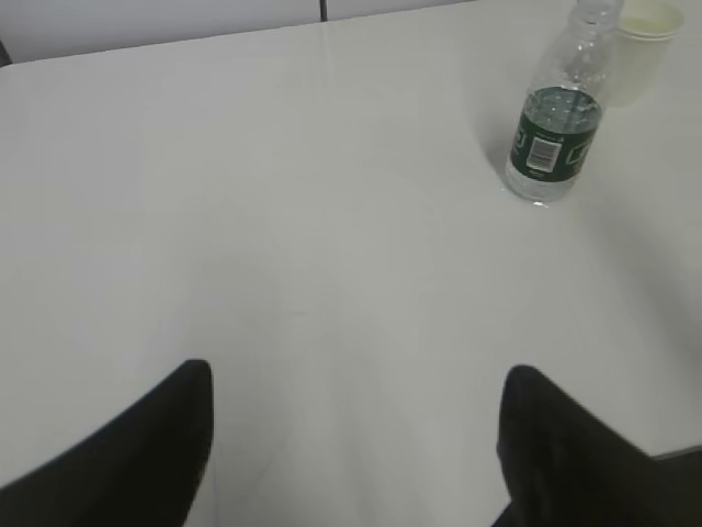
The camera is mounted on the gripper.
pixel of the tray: No tray visible.
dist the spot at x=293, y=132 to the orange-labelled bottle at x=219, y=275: No orange-labelled bottle in this image.
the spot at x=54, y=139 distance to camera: 55.4 cm.
